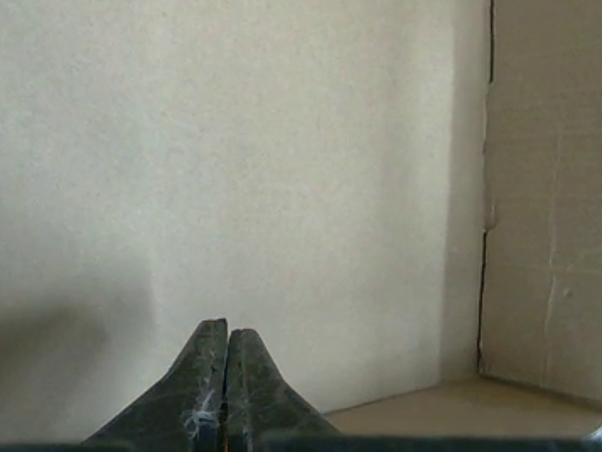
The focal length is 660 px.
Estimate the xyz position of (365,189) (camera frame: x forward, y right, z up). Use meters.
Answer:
(0.241, 0.022, 0.013)

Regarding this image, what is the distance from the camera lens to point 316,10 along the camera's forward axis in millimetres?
215

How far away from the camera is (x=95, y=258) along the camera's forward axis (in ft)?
0.554

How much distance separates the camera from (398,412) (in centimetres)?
25.7

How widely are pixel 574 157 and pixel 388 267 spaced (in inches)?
3.26

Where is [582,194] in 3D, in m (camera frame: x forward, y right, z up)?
(0.266, 0.107, 0.012)

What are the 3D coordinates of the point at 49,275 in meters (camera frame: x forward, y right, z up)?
(0.160, -0.063, -0.012)

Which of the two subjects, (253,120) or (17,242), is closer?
(17,242)

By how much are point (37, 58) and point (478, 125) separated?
188 millimetres

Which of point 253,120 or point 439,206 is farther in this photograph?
point 439,206

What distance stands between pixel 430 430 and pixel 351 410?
3.0cm

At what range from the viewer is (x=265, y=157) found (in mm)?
207

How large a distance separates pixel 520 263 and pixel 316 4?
143 millimetres

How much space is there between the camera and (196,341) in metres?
0.128

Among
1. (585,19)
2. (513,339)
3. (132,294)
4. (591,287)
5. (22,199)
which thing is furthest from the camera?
(513,339)

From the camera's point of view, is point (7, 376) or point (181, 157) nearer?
point (7, 376)

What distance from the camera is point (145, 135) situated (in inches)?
6.92

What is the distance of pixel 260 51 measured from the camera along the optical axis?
7.90 inches

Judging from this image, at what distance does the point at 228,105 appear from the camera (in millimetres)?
195

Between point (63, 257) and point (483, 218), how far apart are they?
19.3 centimetres

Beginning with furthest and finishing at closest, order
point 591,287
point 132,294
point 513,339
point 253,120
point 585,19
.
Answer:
point 513,339
point 591,287
point 585,19
point 253,120
point 132,294

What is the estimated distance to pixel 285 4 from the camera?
0.206 meters

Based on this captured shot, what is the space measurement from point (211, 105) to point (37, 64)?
52 mm
